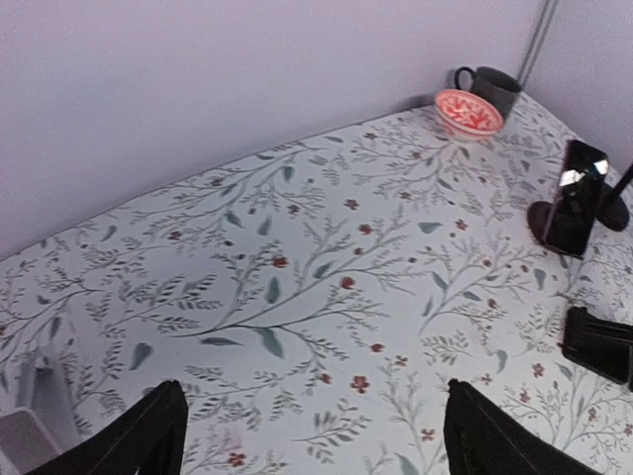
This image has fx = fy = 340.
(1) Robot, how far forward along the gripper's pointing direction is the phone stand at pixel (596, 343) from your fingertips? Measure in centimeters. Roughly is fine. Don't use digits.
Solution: thirteen centimetres
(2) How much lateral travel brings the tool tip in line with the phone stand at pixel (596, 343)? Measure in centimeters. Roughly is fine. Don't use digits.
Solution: thirty-two centimetres to the right
